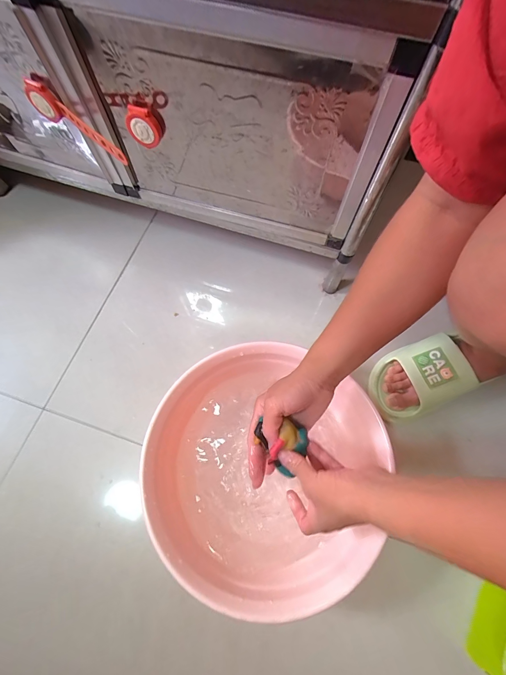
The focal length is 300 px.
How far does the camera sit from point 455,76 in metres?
0.189

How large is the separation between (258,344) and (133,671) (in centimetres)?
46.2

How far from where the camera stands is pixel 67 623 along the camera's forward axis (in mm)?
431

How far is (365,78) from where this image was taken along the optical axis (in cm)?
27.4

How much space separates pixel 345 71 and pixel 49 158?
1.641 ft

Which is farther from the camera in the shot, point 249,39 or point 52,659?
point 52,659

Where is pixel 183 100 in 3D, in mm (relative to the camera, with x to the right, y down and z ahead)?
(-79, -271, 344)

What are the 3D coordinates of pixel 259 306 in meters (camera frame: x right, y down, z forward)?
(0.014, -0.060, 0.595)

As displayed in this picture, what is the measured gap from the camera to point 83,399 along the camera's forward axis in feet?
1.731

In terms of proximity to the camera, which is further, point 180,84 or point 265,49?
point 180,84

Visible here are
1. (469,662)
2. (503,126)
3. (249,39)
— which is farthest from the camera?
(469,662)

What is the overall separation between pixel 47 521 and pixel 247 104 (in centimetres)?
64.8

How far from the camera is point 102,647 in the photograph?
419 mm

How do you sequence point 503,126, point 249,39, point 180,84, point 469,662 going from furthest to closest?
point 469,662
point 180,84
point 249,39
point 503,126

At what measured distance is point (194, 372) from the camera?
432 millimetres

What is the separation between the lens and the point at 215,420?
0.492 metres

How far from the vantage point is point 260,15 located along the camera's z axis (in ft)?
0.827

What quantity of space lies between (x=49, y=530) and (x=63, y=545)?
0.103 ft

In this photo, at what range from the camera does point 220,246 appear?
63.9 cm

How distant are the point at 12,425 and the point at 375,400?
608 millimetres

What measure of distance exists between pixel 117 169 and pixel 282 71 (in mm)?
304

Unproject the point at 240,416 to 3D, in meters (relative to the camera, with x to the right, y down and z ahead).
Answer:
(-0.020, 0.131, 0.504)

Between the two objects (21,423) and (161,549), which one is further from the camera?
(21,423)
